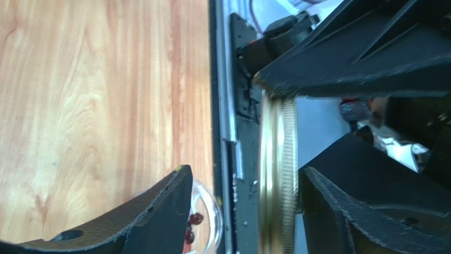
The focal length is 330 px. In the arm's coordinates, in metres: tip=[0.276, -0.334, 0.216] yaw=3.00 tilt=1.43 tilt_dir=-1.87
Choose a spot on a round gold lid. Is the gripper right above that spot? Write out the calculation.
Round gold lid: at (276, 183)
Spot straight below the gripper: (63, 232)
Gap right in the image ≈ -0.019 m (measured in the arm's xy plane; from this camera angle, the point appears right of the landing spot)
Gap up in the image ≈ -0.017 m (measured in the arm's xy plane; from this camera angle, the point appears above the landing spot)
Image right, in the arm's axes = (cos(yaw), sin(yaw)) = (cos(3.00), sin(3.00)) = (-0.990, 0.141)
Image up, in the arm's axes = (-sin(yaw), cos(yaw)) = (-0.141, -0.990)
Move = gap right * image right + gap up * image up = -0.019 * (-0.990, 0.141) + (-0.017) * (-0.141, -0.990) = (0.021, 0.014) m
Goal = tip + move = (0.276, -0.334) + (0.021, 0.014) = (0.297, -0.320) m
Distance to move = sqrt(0.021^2 + 0.014^2) = 0.025 m
Lined up (within 0.02 m)? 0.025 >= 0.02, so no
